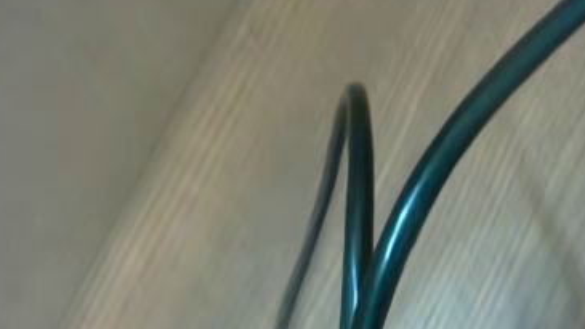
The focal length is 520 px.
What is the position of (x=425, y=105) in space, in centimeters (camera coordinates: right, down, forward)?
(7.6, -3.3, 28.8)

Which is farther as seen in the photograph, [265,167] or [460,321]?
[265,167]

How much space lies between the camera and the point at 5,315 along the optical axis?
0.333 meters

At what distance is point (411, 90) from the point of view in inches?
11.67

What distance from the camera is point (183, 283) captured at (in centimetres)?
33.2

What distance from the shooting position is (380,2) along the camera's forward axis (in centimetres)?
33.1

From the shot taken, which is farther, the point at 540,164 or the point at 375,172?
the point at 375,172

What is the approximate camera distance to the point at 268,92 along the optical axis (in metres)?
0.353

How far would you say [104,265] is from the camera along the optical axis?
0.369 m

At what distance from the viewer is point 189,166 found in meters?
0.365

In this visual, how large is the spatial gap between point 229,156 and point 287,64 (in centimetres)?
7.1

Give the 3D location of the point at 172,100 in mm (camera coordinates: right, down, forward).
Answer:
(-81, -44, 375)

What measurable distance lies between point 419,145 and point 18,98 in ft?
0.716

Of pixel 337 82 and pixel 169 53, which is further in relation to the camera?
pixel 169 53

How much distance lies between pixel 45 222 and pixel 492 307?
0.867 ft

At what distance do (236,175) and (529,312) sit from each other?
195mm

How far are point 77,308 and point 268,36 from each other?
0.742 feet

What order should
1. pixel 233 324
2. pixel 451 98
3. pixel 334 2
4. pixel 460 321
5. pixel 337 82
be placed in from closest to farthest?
pixel 460 321 < pixel 451 98 < pixel 233 324 < pixel 337 82 < pixel 334 2

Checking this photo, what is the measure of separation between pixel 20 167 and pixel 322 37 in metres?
0.195

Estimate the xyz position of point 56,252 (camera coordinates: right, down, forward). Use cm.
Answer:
(-14.6, 5.6, 34.5)

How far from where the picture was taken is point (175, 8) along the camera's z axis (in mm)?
357

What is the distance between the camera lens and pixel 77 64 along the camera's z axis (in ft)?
1.050

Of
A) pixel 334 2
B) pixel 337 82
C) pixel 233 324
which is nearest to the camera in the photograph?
pixel 233 324
